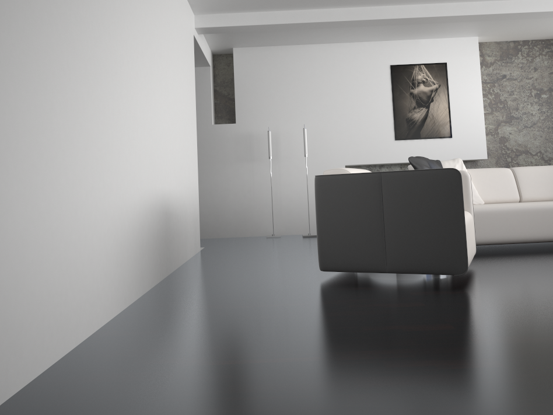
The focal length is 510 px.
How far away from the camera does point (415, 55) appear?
6.65 meters

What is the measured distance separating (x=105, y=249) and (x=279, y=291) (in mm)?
1035

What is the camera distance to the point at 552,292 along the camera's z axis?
2.68 meters

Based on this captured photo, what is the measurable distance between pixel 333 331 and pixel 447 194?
4.21ft

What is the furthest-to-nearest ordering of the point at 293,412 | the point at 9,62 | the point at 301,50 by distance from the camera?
the point at 301,50, the point at 9,62, the point at 293,412

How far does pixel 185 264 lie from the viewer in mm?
4336

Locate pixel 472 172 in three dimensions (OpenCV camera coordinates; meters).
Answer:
(1.87, -0.34, 4.92)

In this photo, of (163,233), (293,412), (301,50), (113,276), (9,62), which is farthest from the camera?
(301,50)

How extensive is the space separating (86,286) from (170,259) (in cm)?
167

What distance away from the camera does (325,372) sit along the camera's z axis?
5.46ft

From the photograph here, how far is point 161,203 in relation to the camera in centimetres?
360

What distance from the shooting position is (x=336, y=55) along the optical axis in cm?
665

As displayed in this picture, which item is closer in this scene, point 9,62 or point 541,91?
point 9,62

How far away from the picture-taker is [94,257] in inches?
89.0

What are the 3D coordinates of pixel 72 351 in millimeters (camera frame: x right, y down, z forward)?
(-770, 538, 1995)

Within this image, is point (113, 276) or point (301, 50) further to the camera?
point (301, 50)

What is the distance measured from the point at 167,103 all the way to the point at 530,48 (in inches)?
216

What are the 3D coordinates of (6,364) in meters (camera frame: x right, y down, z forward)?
(-0.78, 0.45, 1.54)

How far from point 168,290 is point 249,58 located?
4280 millimetres

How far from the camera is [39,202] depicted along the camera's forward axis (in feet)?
5.71

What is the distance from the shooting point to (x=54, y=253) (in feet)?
6.10

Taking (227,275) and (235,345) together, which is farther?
(227,275)

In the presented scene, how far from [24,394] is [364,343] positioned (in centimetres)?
113
